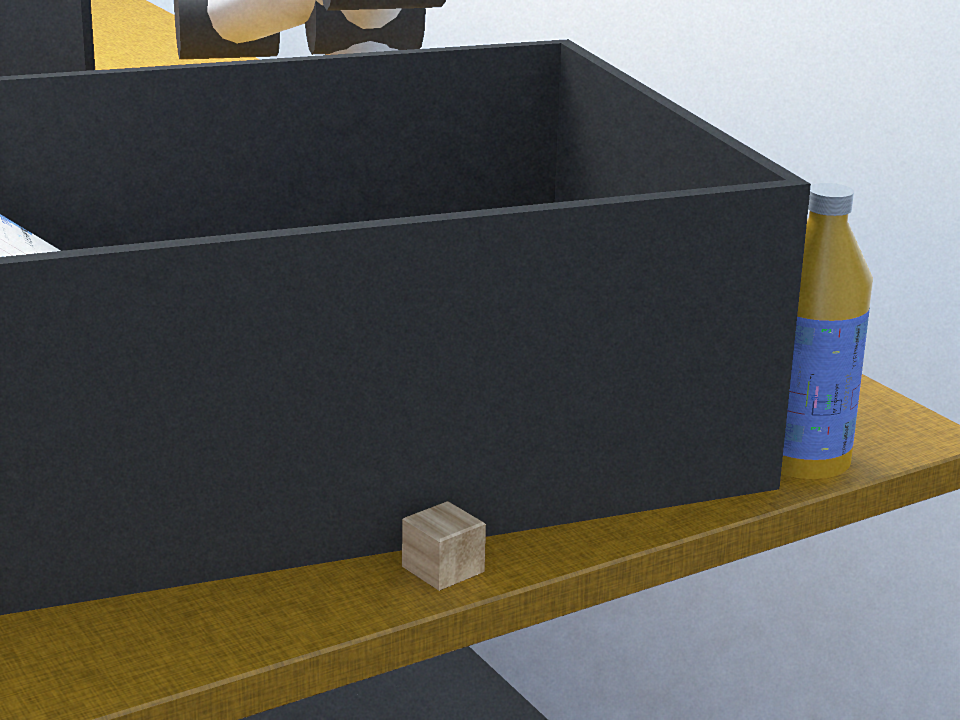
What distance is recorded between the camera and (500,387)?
1.10 meters

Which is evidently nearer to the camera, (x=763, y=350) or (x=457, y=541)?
(x=457, y=541)

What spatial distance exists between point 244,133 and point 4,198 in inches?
7.51

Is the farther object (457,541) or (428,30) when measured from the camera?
(428,30)

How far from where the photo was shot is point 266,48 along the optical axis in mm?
1884

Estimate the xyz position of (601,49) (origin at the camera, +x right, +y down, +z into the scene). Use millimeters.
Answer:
(137, -350, 1983)

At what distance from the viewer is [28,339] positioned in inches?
38.56

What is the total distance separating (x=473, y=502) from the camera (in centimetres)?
112.5

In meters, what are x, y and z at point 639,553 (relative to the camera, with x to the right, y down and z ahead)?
(0.102, 0.124, 1.125)

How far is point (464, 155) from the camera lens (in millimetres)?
1458

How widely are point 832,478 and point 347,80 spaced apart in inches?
19.52

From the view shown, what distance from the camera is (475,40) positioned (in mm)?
2212

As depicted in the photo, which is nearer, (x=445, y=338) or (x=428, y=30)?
(x=445, y=338)

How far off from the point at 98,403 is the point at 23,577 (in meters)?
0.12

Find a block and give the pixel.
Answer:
(443,545)

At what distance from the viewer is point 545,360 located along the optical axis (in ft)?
3.62

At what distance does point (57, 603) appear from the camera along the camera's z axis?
1.05 m

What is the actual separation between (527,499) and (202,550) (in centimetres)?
21.3
